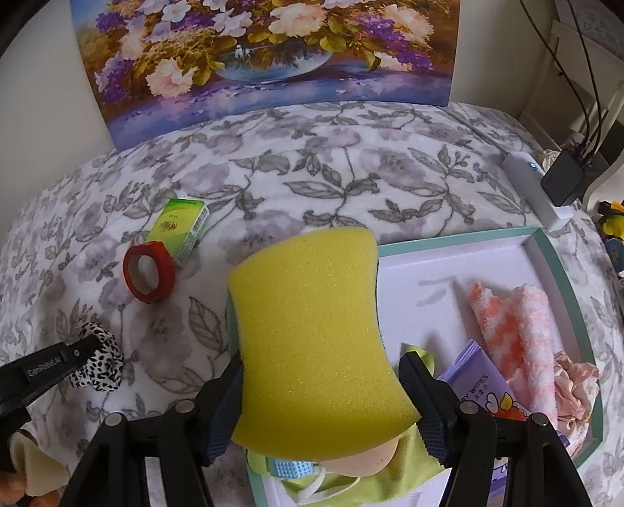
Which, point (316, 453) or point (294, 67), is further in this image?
point (294, 67)

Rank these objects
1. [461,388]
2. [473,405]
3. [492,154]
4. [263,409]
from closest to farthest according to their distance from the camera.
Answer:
[473,405]
[263,409]
[461,388]
[492,154]

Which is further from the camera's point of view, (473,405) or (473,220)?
(473,220)

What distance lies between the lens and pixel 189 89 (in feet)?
1.064

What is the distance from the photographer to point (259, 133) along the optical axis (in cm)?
32.8

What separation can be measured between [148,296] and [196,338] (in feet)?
0.199

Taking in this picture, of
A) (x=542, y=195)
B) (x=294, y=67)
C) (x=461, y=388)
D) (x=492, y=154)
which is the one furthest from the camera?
(x=294, y=67)

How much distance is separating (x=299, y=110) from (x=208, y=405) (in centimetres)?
39.3

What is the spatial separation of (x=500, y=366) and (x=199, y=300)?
0.240 meters

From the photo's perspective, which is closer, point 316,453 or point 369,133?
point 316,453

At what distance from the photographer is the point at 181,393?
0.548 ft

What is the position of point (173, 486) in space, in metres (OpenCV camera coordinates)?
(-0.034, 0.053, 0.037)

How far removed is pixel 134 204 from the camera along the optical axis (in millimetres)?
260

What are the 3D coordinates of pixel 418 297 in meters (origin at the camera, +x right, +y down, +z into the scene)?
(0.083, 0.033, 0.194)

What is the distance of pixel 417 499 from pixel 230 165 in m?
0.356

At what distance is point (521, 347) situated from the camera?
131 millimetres

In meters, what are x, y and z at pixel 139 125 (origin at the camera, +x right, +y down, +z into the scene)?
(-0.298, -0.232, 0.347)

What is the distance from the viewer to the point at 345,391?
0.081 meters

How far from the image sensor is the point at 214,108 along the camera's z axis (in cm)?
35.7

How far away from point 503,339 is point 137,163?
49.9 centimetres

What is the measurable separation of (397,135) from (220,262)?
0.254m

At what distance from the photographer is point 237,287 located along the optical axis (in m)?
0.123

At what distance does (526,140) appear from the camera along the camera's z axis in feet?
1.092
